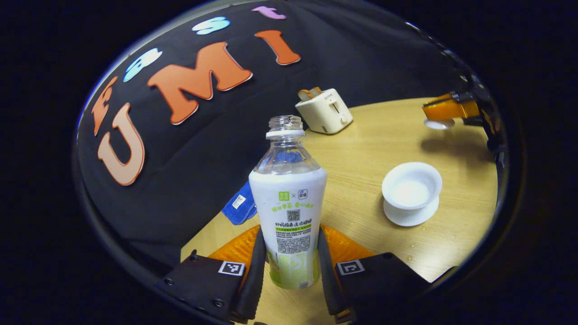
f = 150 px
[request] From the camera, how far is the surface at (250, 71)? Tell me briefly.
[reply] Depth: 18.1 inches.
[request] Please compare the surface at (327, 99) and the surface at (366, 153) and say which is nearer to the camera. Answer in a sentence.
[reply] The surface at (366, 153) is the nearer one.
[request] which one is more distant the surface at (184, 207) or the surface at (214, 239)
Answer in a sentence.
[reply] The surface at (184, 207) is further.
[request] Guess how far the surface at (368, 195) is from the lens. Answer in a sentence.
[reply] The depth is 9.3 inches.
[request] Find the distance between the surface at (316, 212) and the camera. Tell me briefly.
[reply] Looks like 3.9 inches.
